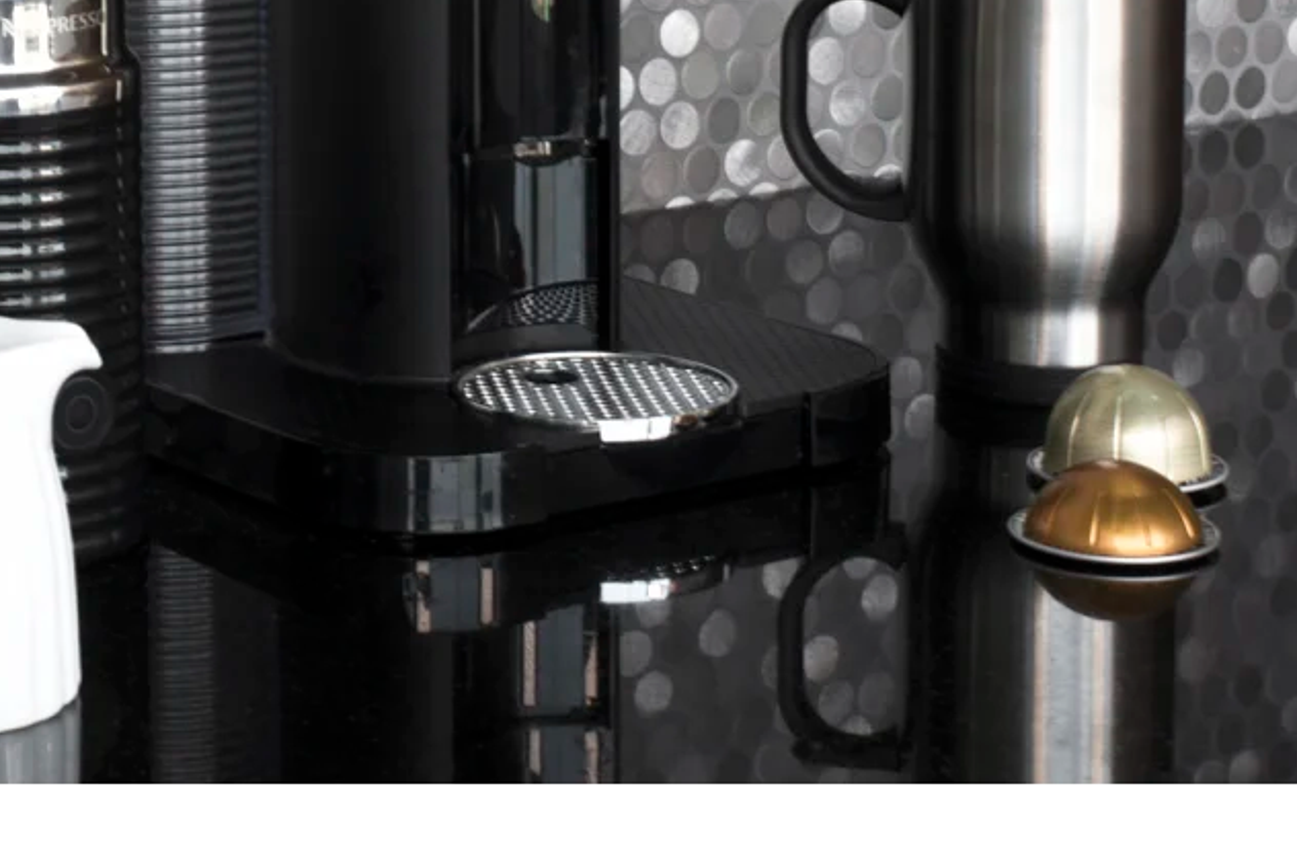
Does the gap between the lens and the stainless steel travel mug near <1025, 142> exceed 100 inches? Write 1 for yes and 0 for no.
0
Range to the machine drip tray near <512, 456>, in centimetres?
151 centimetres.
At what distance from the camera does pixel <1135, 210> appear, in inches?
64 inches.
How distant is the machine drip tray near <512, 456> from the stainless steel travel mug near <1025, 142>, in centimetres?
23 centimetres.
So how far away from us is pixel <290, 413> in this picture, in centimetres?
154 centimetres.
